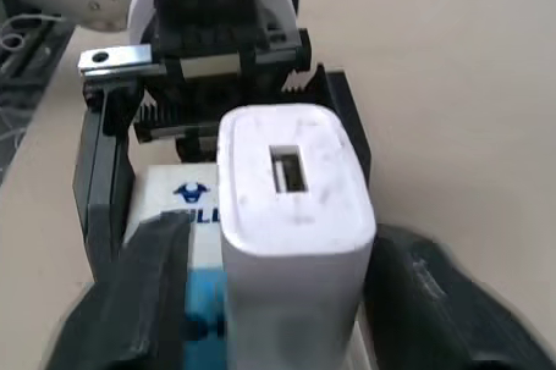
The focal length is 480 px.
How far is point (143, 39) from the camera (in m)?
0.174
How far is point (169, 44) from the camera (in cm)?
15.4
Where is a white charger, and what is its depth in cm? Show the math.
Pixel: (298, 220)
Opposite edges: (223, 259), (369, 250)
Size in the image = sqrt((369 - 223)^2 + (259 - 250)^2) = 146 px
Physical size: about 2.3 cm
Distance from the camera = focal length * physical size / size in the image = 480 * 2.3 / 146 = 7.6 cm
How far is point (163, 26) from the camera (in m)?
0.158
